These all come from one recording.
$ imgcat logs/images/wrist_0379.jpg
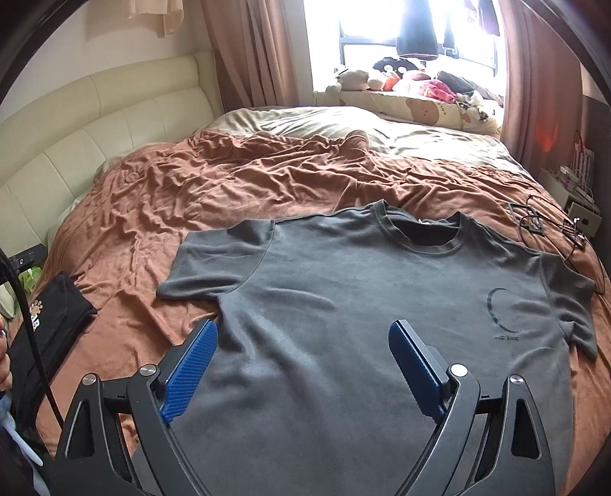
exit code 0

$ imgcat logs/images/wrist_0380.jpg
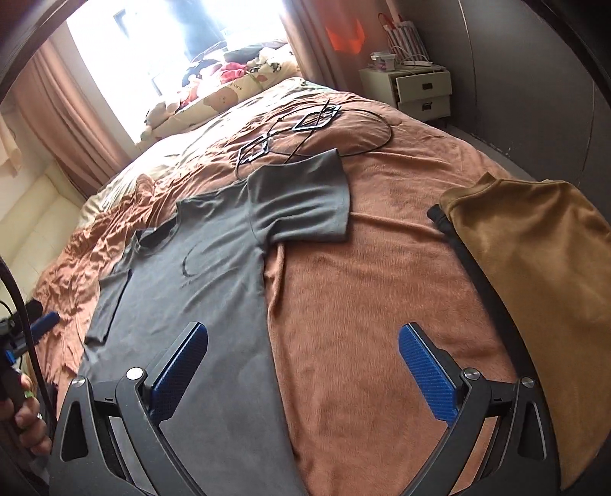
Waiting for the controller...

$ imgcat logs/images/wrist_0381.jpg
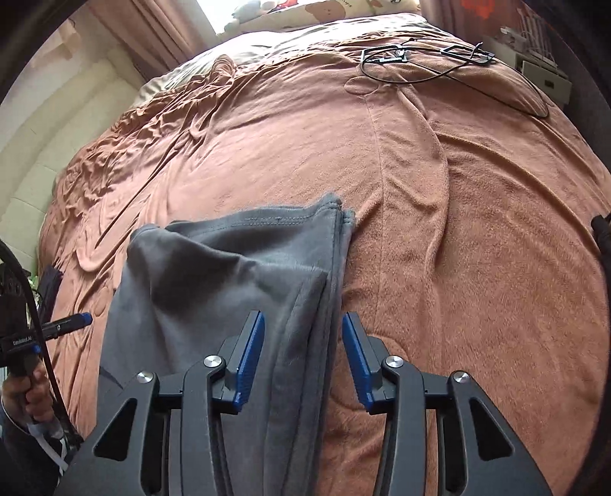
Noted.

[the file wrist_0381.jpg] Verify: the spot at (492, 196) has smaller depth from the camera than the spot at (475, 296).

no

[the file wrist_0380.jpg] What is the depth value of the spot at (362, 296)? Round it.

9 in

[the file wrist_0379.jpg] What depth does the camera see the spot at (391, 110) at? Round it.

43 in

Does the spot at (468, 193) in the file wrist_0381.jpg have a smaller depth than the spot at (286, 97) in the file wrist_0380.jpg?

yes

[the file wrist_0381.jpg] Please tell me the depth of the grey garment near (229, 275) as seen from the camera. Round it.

7 in

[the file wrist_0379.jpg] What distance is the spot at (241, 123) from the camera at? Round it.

38 in

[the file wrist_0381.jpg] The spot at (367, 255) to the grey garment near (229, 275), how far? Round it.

4 in

